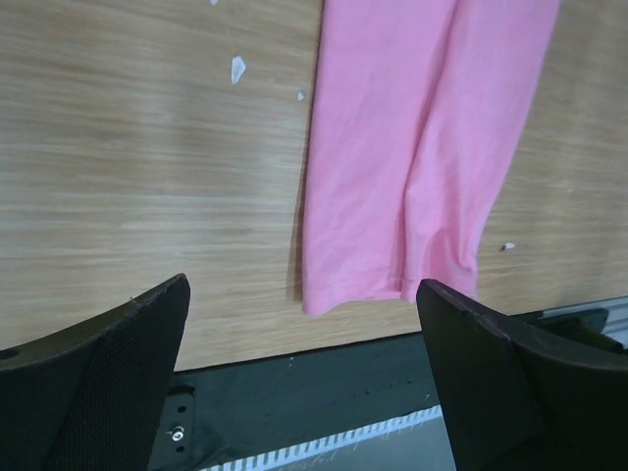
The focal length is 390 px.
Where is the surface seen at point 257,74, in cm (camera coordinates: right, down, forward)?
(-3.8, -10.7, 25.2)

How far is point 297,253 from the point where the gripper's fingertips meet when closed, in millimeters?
164

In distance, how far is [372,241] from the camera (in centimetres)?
33.9

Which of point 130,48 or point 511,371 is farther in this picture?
point 130,48

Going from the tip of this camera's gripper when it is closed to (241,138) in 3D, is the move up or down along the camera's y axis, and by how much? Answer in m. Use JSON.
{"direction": "up", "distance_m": 0.085}

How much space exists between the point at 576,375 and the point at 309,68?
0.823 ft

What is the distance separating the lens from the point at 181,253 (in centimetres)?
26.8

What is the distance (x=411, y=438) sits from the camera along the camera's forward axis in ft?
1.540

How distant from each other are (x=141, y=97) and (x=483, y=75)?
0.913 feet

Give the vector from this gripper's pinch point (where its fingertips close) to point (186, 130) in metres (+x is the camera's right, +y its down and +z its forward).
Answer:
(-0.078, -0.086, 0.094)

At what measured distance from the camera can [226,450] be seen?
34.2cm

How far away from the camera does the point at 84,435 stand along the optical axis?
0.260ft

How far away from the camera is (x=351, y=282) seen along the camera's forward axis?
336 millimetres

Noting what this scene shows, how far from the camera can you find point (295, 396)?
358 millimetres

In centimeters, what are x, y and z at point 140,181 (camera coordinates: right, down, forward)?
(-11.0, -3.6, 24.1)

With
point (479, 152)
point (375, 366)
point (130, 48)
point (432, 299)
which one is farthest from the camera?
point (375, 366)

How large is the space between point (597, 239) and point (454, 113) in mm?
335

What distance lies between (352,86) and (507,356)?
0.797 feet

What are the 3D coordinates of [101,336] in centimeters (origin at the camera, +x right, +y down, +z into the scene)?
(-4.9, 2.3, 8.8)

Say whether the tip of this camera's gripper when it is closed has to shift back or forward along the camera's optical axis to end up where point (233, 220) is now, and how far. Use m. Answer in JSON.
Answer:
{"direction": "forward", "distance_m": 0.128}

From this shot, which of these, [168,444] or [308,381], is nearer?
[168,444]

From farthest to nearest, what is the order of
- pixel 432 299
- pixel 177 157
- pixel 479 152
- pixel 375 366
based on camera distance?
pixel 375 366 > pixel 479 152 > pixel 177 157 > pixel 432 299

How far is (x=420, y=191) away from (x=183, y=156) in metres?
0.204

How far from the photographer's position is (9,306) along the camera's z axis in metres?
0.231

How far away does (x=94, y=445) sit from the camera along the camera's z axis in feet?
0.271

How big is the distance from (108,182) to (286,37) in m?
0.146
